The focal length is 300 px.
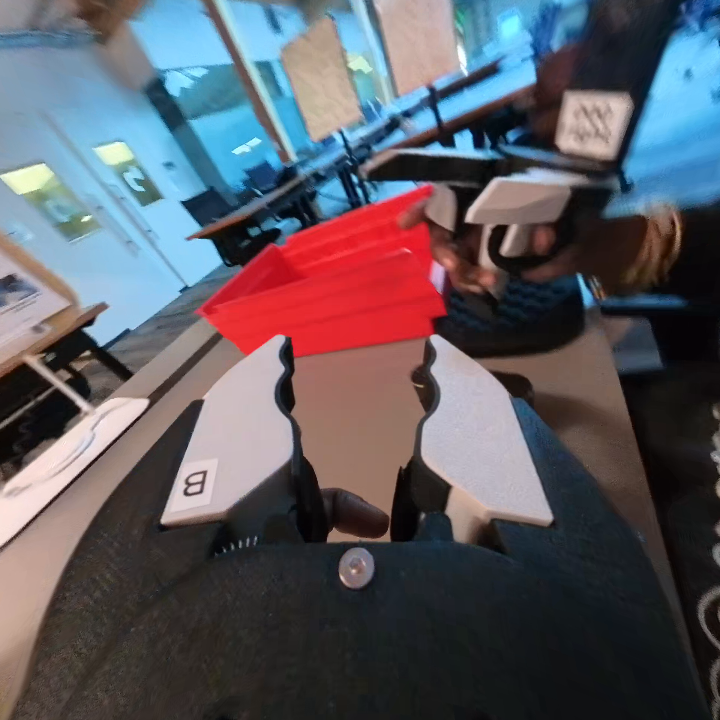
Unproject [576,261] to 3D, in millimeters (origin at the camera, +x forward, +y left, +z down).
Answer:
(227, -162, -74)

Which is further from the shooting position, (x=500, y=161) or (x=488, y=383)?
(x=500, y=161)

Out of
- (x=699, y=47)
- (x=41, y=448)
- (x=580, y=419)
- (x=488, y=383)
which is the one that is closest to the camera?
(x=488, y=383)

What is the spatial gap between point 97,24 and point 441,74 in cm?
559.7

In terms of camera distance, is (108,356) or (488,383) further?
(108,356)

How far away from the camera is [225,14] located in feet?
11.212

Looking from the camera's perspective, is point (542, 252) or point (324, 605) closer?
point (324, 605)

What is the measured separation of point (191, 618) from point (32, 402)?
200.8cm

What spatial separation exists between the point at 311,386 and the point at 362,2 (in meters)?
7.508

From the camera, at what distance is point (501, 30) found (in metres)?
4.061

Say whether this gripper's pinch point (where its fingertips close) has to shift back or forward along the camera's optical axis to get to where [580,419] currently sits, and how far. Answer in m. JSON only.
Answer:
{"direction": "forward", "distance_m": 0.053}

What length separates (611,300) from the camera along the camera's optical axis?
0.304m

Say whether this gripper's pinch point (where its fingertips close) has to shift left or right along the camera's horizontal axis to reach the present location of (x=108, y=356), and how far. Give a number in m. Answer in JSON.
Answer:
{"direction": "left", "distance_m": 1.439}

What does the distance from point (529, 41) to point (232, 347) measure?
307.7 cm

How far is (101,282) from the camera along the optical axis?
391.5 centimetres

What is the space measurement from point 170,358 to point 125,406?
135 mm

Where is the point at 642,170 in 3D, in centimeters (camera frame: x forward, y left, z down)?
(192.8, -180.6, -121.0)

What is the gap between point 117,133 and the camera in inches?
162.63

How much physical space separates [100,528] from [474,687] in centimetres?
6.8

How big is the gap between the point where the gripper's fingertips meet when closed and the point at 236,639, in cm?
11.4

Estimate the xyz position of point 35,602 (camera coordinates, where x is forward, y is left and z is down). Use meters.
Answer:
(0.260, 0.279, 0.209)

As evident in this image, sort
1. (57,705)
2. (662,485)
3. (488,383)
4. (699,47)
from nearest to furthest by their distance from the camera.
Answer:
(57,705) → (488,383) → (662,485) → (699,47)

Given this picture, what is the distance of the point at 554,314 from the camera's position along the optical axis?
9.96 inches

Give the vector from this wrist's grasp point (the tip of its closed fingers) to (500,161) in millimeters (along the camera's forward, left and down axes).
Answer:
(61, -95, -124)

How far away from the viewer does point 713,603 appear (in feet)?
0.380

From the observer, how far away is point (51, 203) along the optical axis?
3.545 meters

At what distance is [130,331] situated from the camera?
164.72 inches
